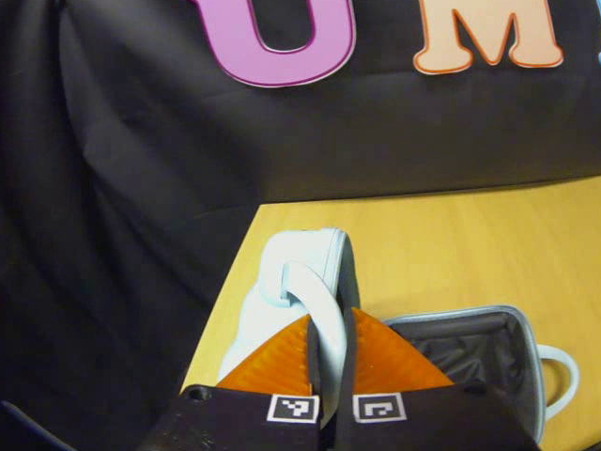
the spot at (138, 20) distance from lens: 27 cm
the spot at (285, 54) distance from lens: 30 cm
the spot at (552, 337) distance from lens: 24 cm
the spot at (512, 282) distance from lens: 32 cm
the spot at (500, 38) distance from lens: 23 cm
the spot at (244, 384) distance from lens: 9 cm
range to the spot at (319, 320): 13 cm
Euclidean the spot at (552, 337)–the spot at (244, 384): 36 cm
